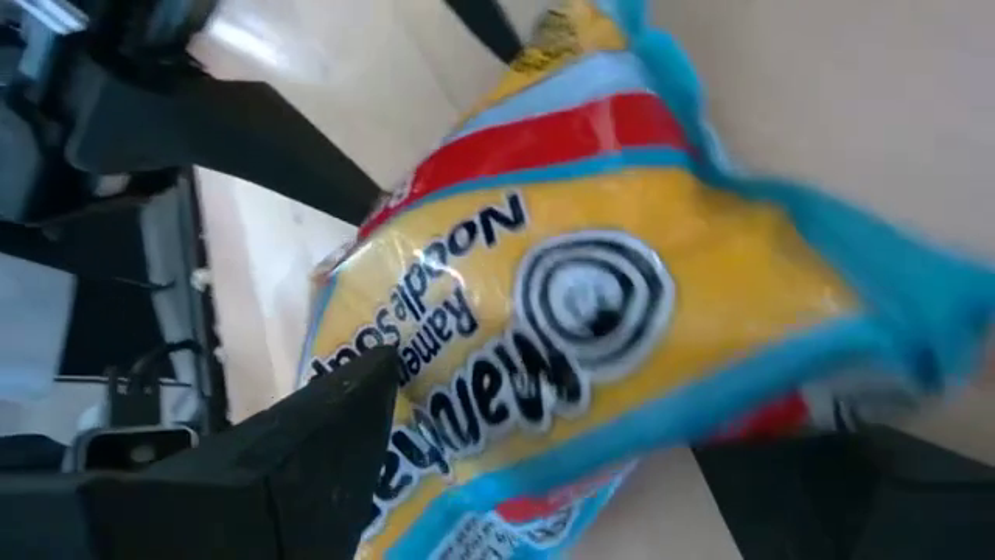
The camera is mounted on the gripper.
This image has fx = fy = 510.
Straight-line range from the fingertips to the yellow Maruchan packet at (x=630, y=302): 3.6 cm.
